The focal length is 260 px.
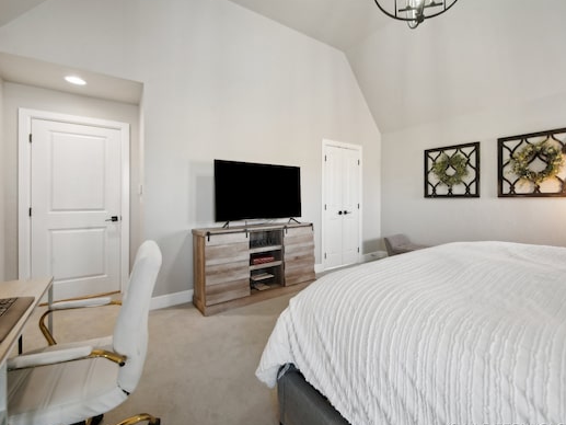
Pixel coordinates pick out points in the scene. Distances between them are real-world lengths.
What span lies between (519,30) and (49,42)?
480 cm

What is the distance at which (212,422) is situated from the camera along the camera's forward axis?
1.46 metres

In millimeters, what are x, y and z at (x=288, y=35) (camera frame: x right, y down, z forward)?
(92, -2535, 3753)

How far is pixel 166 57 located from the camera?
293 centimetres

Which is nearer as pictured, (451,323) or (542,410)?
(542,410)

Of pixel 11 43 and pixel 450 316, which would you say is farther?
pixel 11 43

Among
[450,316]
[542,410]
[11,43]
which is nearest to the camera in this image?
[542,410]

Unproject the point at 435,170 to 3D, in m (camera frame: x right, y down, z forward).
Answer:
(2.51, -0.70, 4.19)

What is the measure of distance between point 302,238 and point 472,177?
276 centimetres

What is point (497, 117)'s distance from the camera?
3530mm

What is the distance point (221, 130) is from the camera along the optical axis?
3.27m

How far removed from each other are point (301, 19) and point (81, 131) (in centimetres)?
312

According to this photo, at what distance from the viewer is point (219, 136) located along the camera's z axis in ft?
10.7

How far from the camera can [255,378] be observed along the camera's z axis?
1795 millimetres

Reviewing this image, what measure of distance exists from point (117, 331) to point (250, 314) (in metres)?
1.82

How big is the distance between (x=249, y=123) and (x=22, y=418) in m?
3.16

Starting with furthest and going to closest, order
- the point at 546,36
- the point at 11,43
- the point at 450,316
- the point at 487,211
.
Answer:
the point at 487,211, the point at 546,36, the point at 11,43, the point at 450,316

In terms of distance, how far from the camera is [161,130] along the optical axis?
9.58 ft

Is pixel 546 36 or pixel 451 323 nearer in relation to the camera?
pixel 451 323

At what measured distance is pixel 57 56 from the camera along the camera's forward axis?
246 centimetres

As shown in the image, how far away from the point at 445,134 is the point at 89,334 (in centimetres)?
517

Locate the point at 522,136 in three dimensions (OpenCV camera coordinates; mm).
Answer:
(3172, -1007, 3297)

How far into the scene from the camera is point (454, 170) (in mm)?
3966
